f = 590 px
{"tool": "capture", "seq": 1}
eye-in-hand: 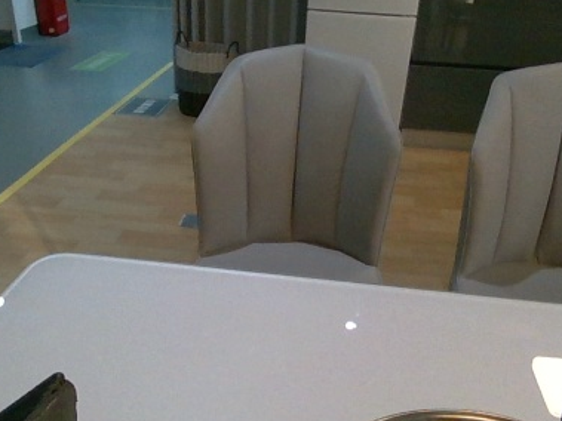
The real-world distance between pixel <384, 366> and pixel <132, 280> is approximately 35.6 centimeters.
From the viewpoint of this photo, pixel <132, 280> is 79.6 centimeters away.
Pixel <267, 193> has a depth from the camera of 149.7 centimeters.
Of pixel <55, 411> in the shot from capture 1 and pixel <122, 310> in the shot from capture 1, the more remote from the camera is pixel <122, 310> in the shot from capture 1.
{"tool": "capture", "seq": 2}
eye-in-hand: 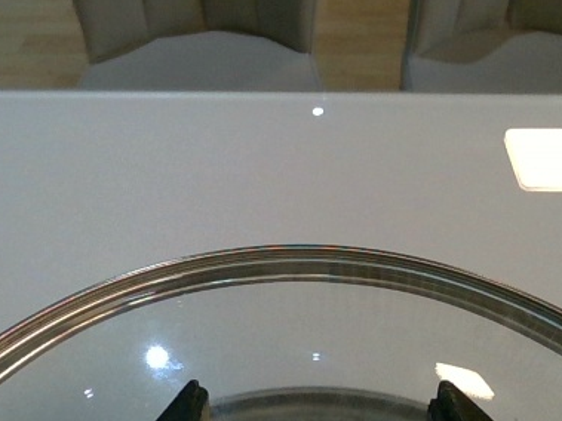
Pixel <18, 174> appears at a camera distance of 51.2 centimeters.
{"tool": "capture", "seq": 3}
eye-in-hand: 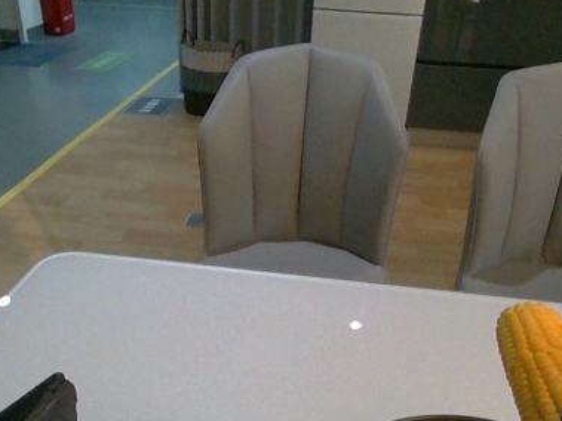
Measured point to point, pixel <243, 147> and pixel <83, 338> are 81.4 centimeters apart.
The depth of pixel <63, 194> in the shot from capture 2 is 49.3 centimeters.
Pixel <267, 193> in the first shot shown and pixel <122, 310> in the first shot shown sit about 79.9 centimeters from each other.
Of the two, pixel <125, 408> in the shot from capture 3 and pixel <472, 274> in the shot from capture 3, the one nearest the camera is pixel <125, 408> in the shot from capture 3.
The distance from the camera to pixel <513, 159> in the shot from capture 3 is 134.2 centimeters.
